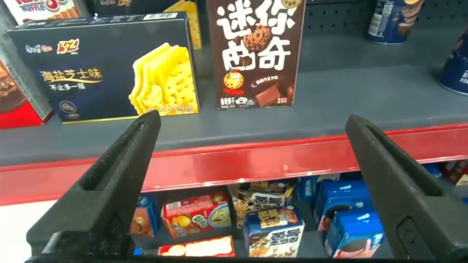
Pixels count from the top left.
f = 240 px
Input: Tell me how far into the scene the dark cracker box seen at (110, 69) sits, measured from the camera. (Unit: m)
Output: 0.237 metres
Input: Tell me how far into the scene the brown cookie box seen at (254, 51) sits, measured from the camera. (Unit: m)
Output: 0.239 metres
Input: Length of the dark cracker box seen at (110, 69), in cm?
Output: 16.4 centimetres
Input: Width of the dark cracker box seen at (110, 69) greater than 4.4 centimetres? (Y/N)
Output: Y
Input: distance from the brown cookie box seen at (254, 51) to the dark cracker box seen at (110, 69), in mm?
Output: 145 millimetres
